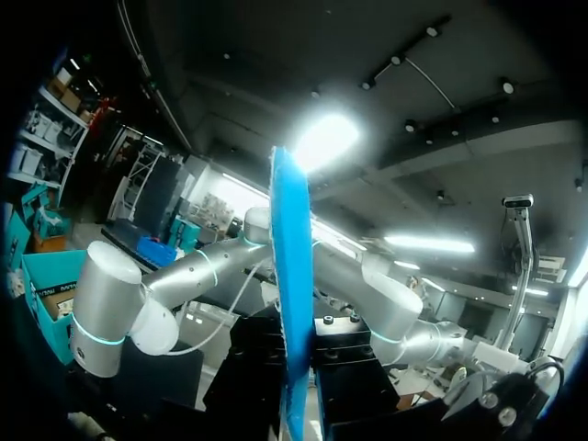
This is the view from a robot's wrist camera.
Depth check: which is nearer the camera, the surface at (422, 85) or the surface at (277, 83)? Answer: the surface at (422, 85)
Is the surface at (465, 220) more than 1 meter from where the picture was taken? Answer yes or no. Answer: yes
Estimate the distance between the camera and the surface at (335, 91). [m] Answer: around 1.88 meters
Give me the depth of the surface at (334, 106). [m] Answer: around 2.12 meters
